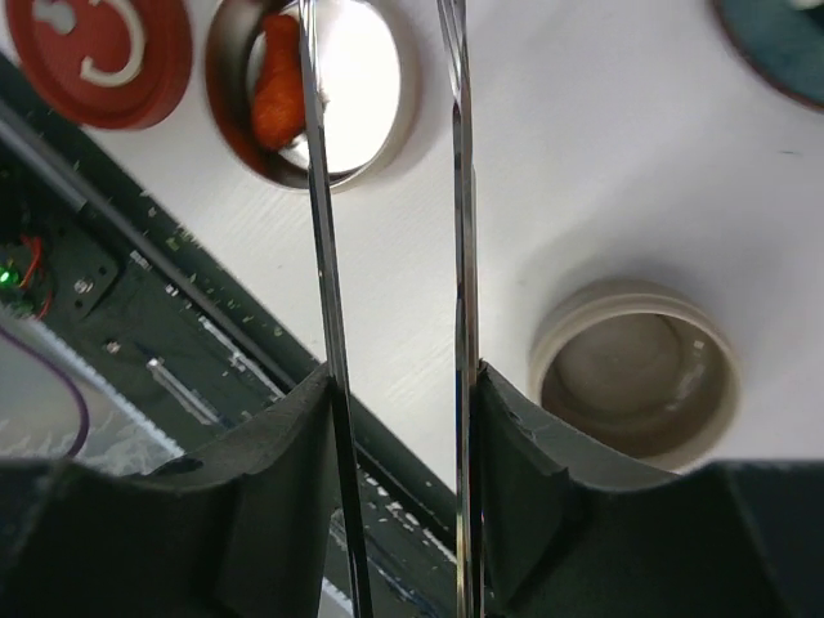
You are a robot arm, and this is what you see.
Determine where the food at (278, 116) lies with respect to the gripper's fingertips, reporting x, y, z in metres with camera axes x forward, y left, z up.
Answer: (0.130, 0.073, 0.125)
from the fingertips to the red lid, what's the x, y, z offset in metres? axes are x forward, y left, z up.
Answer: (0.157, 0.186, 0.170)
